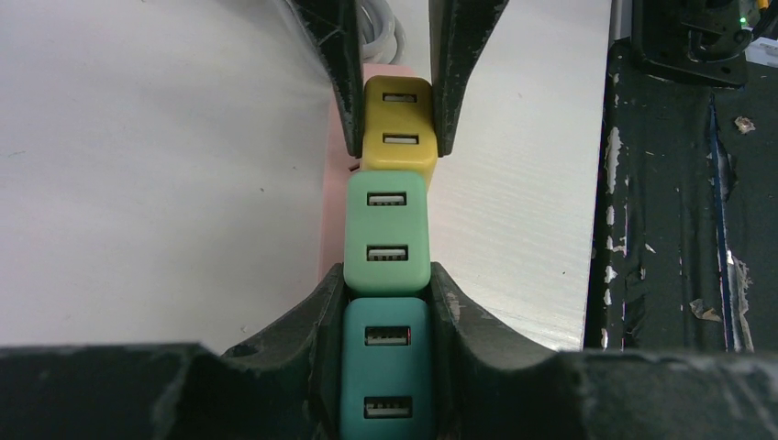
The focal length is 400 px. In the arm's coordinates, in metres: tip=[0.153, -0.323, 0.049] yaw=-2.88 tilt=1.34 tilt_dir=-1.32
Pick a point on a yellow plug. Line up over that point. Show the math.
Yellow plug: at (401, 141)
Where the gripper would land: (390, 270)
Gap right in the image ≈ 0.003 m
Gap up in the image ≈ 0.035 m
Image right, in the arm's axes = (cos(yaw), sin(yaw)) = (cos(-2.88), sin(-2.88)) = (-0.966, -0.259)
Image up, in the arm's axes = (-sin(yaw), cos(yaw)) = (0.259, -0.966)
Move = gap right * image right + gap up * image up = 0.003 * (-0.966, -0.259) + 0.035 * (0.259, -0.966) = (0.006, -0.035) m
Target = tip + move = (0.153, -0.323) + (0.006, -0.035) = (0.159, -0.358) m
Length of the move = sqrt(0.006^2 + (-0.035)^2) = 0.036 m
Lined up before moving (within 0.02 m)? 0.036 >= 0.02, so no
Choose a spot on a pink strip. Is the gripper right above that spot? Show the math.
Pink strip: at (338, 162)
Where the gripper would land: (390, 270)
Gap right in the image ≈ -0.026 m
Gap up in the image ≈ 0.074 m
Image right, in the arm's axes = (cos(yaw), sin(yaw)) = (cos(-2.88), sin(-2.88)) = (-0.966, -0.259)
Image up, in the arm's axes = (-sin(yaw), cos(yaw)) = (0.259, -0.966)
Move = gap right * image right + gap up * image up = -0.026 * (-0.966, -0.259) + 0.074 * (0.259, -0.966) = (0.044, -0.065) m
Target = tip + move = (0.153, -0.323) + (0.044, -0.065) = (0.197, -0.388) m
Length of the move = sqrt(0.044^2 + (-0.065)^2) = 0.078 m
Lined up (within 0.02 m)? 0.078 >= 0.02, so no
